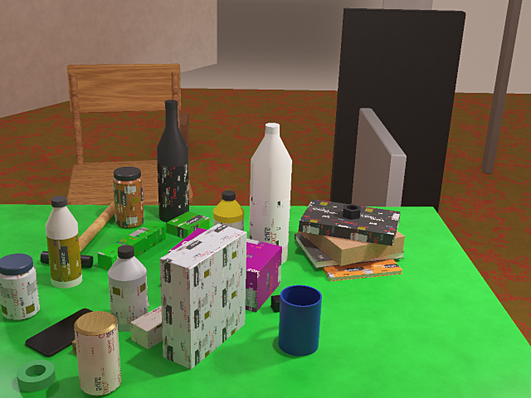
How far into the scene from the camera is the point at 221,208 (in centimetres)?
148.9

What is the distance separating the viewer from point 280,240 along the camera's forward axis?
4.831 feet

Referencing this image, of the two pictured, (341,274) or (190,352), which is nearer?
(190,352)

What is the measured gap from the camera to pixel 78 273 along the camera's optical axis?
4.544 feet

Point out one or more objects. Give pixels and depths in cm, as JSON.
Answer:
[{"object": "mug", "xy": [299, 320], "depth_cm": 115.9}, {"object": "phone", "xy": [56, 336], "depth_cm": 120.8}]

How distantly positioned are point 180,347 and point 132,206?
560 millimetres

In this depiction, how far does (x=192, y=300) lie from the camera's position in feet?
3.594

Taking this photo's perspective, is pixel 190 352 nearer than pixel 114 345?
No

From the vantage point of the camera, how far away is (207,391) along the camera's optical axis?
1.093m

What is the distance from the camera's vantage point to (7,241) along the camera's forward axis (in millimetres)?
1561

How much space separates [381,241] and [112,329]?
2.120ft

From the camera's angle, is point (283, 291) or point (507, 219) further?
point (507, 219)

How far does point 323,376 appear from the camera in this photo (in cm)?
113.9

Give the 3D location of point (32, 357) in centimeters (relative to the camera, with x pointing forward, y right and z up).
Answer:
(116.2, -40.2, -27.4)

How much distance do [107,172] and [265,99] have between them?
3059 millimetres

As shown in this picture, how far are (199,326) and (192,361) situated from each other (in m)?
0.062

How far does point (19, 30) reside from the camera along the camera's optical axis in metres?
4.753

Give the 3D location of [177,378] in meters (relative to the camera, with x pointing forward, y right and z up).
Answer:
(1.121, -0.146, -0.299)
